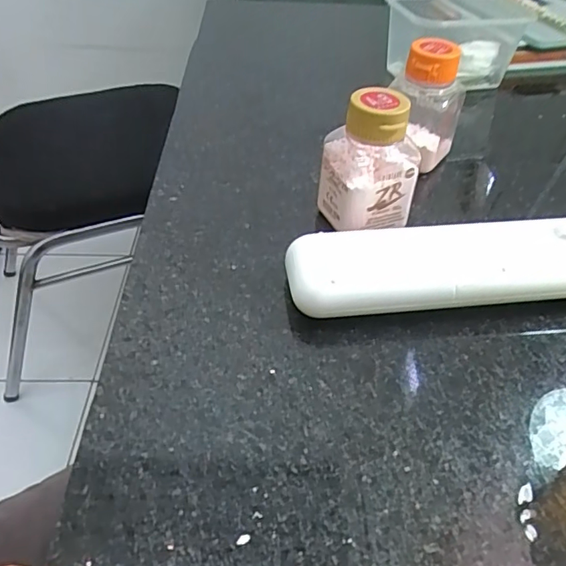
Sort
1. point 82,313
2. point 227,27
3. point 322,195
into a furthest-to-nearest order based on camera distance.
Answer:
1. point 82,313
2. point 227,27
3. point 322,195

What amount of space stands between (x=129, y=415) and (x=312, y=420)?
2.79 inches

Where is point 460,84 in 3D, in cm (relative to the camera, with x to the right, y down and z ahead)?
(14.4, -16.1, 42.2)

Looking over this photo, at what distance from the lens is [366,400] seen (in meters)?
0.21

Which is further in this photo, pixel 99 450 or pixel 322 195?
pixel 322 195

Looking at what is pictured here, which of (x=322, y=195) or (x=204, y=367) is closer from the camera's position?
(x=204, y=367)

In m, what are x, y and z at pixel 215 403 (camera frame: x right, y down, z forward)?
(-0.027, 0.048, 0.210)

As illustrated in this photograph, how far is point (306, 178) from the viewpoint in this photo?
12.85 inches

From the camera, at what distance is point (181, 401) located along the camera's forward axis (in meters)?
0.21

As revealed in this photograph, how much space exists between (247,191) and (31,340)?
47.67 inches

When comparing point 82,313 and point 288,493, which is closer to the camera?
point 288,493

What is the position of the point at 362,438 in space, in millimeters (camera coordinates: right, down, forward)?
(31, 59, 202)

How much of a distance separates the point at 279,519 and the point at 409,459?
5.3cm

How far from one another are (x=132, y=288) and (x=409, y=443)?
0.472ft

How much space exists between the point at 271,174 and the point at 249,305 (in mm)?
110

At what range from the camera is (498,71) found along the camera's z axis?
42.7 cm

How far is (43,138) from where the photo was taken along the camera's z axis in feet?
4.04

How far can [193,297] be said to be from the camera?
252 millimetres

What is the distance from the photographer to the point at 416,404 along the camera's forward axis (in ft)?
0.69

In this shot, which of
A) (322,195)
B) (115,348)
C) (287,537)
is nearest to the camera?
(287,537)

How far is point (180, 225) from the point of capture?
290 mm

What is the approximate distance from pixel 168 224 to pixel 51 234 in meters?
0.65

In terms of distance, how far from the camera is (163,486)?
18.6cm
